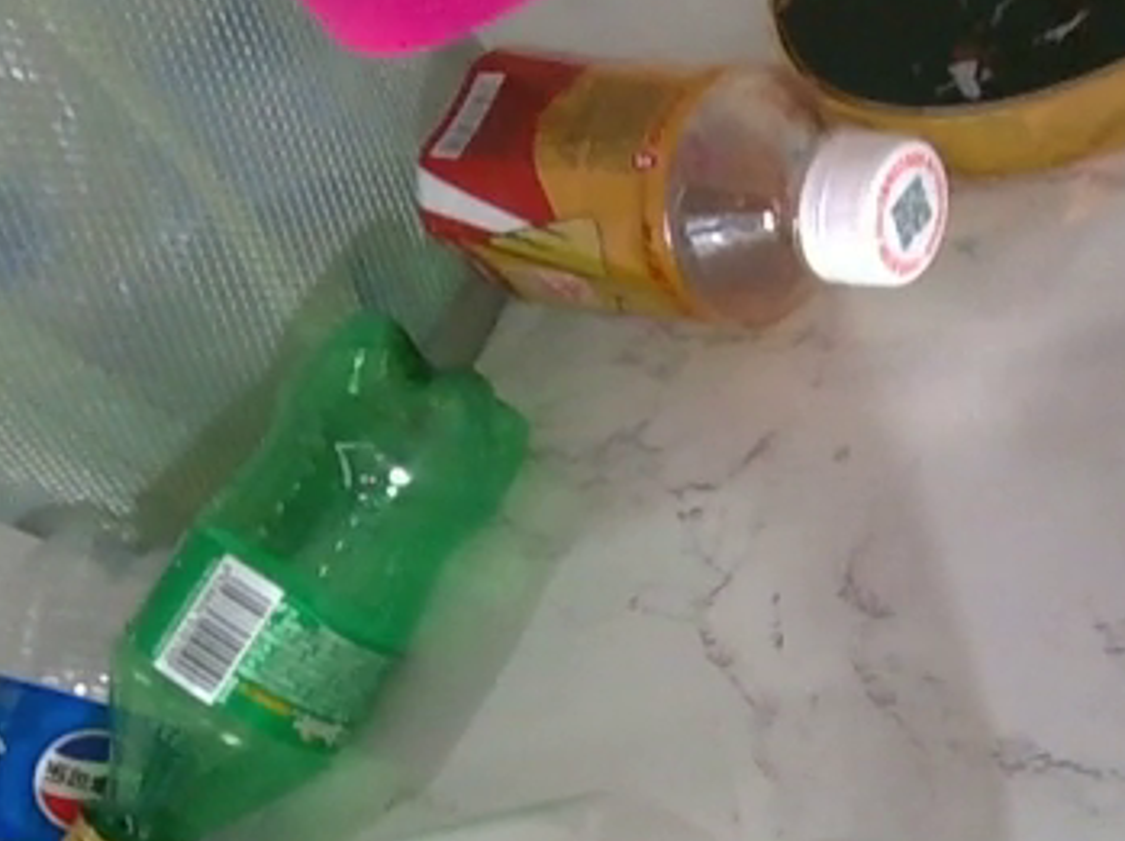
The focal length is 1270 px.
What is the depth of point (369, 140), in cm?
33.0
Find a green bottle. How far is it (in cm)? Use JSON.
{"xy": [259, 652], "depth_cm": 29.2}
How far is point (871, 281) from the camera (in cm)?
26.2
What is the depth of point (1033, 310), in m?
0.265
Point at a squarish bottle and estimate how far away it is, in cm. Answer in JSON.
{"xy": [655, 191], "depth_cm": 26.8}
